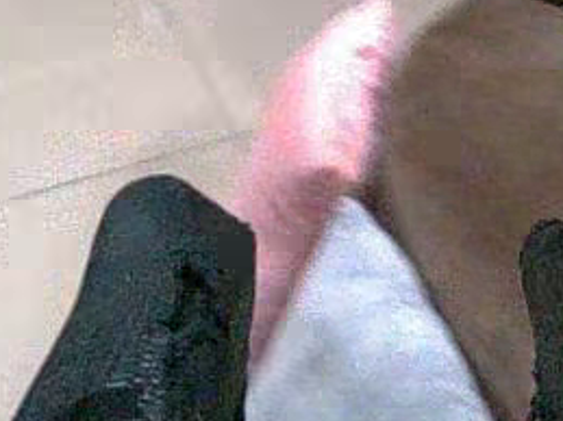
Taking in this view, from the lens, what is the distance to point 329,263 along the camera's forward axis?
0.651 metres

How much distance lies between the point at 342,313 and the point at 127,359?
56.0cm

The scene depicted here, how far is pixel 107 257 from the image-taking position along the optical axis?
0.081 meters

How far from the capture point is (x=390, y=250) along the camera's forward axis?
2.152 feet

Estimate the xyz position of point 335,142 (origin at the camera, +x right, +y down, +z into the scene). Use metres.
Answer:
(0.048, -0.060, 0.766)

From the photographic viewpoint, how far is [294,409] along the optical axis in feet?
2.070

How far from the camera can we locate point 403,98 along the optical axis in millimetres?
775

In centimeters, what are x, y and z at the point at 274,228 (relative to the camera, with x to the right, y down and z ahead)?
(-0.5, 1.7, 82.5)

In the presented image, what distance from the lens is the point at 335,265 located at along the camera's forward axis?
25.45 inches

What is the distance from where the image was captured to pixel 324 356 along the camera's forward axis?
2.019ft

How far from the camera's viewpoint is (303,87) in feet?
2.699

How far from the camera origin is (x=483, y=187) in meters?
0.671

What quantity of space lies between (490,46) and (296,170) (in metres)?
0.216

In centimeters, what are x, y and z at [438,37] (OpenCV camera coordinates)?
(14.9, -16.4, 82.4)

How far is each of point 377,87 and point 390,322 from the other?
1.058 ft
